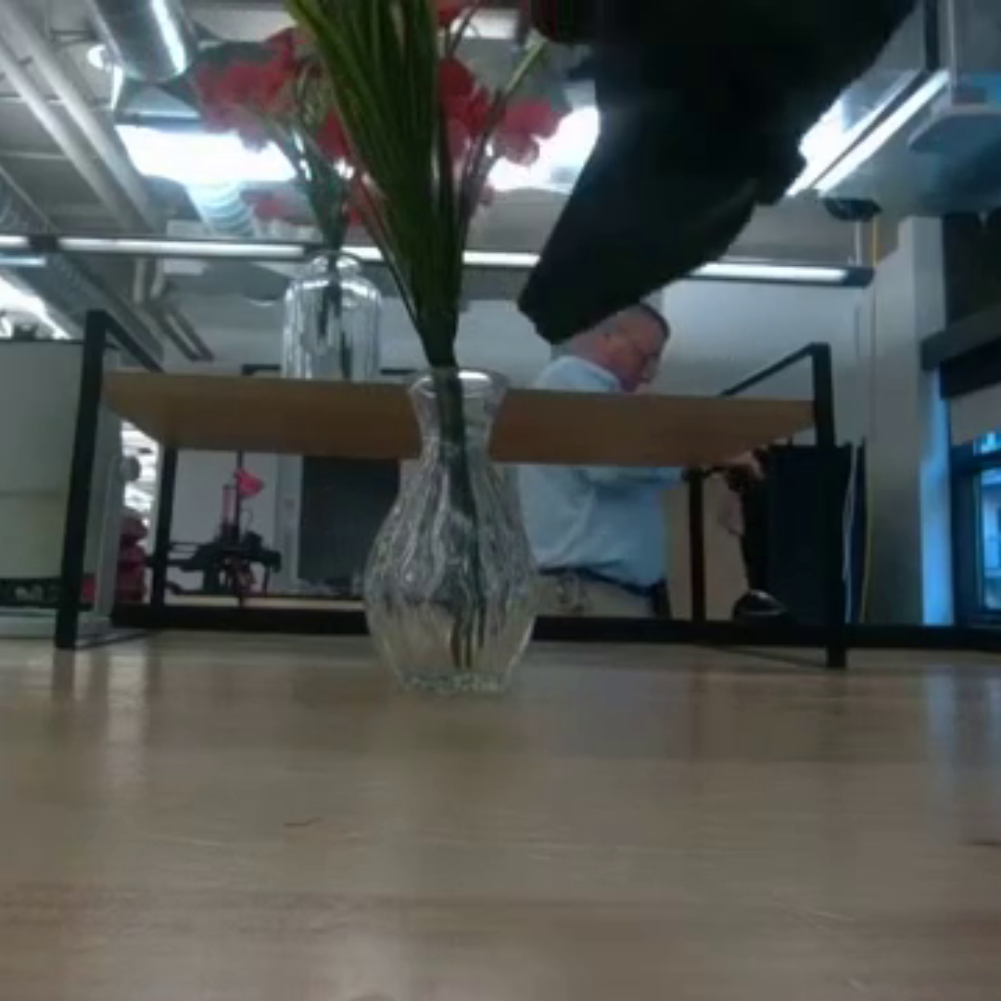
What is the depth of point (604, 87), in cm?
26.0
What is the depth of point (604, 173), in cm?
27.1
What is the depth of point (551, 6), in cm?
31.5
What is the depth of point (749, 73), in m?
0.21
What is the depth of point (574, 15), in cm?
31.6
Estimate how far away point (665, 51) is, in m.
0.30
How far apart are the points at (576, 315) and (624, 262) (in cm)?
6.8
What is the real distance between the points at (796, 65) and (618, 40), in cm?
12.9
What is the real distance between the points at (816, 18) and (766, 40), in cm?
1.2
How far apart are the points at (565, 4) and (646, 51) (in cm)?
3.5
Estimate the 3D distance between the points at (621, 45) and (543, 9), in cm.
3.1
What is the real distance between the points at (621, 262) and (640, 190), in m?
0.02
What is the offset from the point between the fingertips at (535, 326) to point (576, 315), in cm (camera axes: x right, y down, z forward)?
1.9, -0.9, 2.3
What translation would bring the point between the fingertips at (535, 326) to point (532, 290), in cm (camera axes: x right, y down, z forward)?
-0.5, -0.5, -3.2
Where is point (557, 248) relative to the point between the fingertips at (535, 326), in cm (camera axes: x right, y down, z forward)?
0.2, -1.7, -3.9
